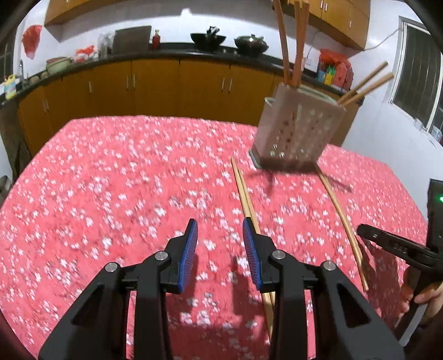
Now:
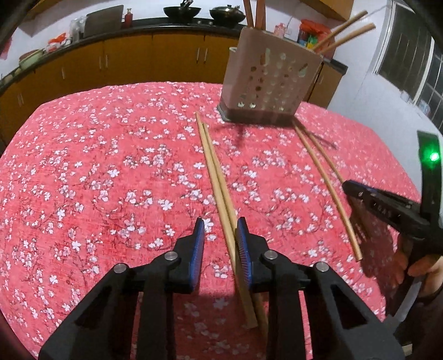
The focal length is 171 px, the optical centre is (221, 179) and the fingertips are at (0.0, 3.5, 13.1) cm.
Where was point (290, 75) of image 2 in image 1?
[316, 127]
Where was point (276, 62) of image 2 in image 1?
[306, 117]
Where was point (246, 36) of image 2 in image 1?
[282, 94]
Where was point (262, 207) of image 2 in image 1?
[287, 249]
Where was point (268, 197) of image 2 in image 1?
[292, 241]
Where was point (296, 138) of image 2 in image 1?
[317, 184]
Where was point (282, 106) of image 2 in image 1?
[307, 154]
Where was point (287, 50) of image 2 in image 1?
[316, 105]
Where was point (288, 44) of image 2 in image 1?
[318, 100]
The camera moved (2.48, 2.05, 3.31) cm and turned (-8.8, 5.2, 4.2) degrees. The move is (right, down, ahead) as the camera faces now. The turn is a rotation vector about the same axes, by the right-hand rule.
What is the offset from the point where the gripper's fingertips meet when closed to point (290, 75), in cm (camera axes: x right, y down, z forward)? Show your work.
Match in image 1: (316, 127)
Lens distortion: too large to triangulate
Depth by eye ~ 19.6 cm
Right of the camera ~ 9.8 cm
Down from the camera ~ -14.8 cm
From the fingertips = (right, down, depth) - fingertips = (9.8, -14.8, 19.6) - (0.0, 3.5, 13.1) = (9.8, -18.3, 6.5) cm
Between the fingers? no
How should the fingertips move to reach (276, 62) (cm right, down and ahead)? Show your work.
Match in image 1: (306, 117)
Lens distortion: too large to triangulate
Depth by eye ~ 17.6 cm
Right of the camera ~ 7.2 cm
Down from the camera ~ -15.3 cm
From the fingertips = (right, down, depth) - fingertips = (7.2, -15.3, 17.6) - (0.0, 3.5, 13.1) = (7.2, -18.8, 4.5) cm
Between the fingers? no
